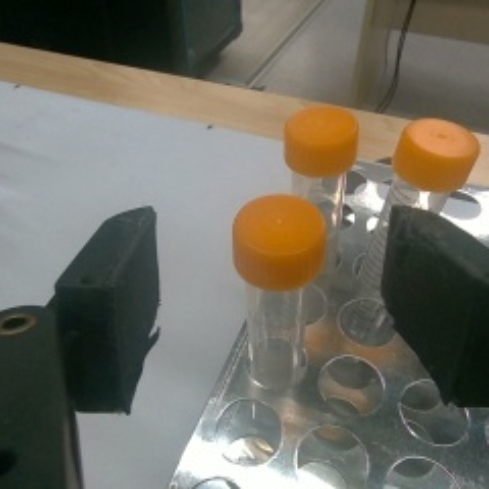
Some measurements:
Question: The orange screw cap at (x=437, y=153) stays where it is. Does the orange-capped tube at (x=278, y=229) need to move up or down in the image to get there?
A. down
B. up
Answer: B. up

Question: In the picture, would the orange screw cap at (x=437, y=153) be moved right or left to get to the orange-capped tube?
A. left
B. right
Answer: A. left

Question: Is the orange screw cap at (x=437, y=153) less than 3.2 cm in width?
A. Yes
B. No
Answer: A. Yes

